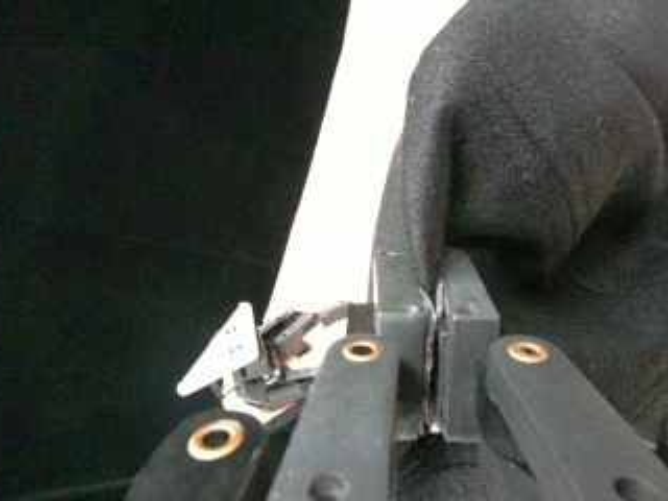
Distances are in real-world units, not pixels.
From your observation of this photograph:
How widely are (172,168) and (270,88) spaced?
0.971ft

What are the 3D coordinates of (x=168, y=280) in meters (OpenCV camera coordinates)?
(-0.407, 0.075, 1.165)

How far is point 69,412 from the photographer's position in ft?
3.846

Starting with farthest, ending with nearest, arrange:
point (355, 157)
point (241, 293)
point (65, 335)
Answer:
point (241, 293), point (65, 335), point (355, 157)

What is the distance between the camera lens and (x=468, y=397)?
8.1cm

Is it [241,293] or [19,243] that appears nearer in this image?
[19,243]

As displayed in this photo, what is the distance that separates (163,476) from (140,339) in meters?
1.243

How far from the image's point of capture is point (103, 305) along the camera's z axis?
1.104 m

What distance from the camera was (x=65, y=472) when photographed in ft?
4.050

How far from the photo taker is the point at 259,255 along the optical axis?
4.187ft

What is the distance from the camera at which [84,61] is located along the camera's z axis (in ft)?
2.950

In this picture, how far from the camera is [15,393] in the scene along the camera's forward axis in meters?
1.082

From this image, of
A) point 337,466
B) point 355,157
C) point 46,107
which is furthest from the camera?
point 46,107

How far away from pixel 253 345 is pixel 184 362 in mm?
980

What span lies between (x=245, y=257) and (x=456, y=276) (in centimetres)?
119.0

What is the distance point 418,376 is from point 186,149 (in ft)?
3.497

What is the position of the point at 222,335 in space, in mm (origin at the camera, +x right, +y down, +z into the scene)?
(-98, 75, 414)

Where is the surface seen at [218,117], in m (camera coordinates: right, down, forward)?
(-0.263, -0.304, 1.069)

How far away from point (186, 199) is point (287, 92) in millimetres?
354

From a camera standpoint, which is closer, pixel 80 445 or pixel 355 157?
pixel 355 157

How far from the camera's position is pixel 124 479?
1.342 metres

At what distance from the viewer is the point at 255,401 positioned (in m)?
0.422
